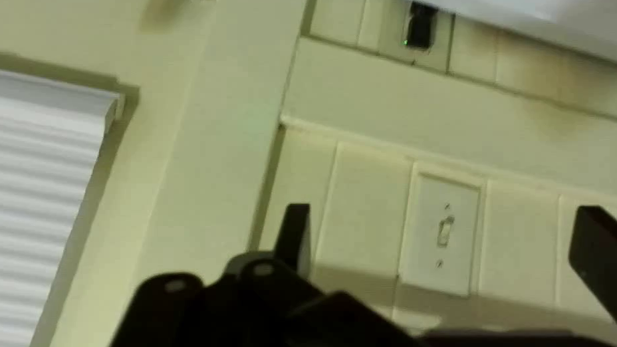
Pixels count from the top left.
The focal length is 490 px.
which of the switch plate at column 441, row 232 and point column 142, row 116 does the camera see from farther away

point column 142, row 116

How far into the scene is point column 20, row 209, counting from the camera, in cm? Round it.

53 cm

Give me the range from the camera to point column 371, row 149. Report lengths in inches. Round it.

20 in

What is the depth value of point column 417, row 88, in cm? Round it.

54 cm

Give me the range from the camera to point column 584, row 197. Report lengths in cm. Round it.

50 cm

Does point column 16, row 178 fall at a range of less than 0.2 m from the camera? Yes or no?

no

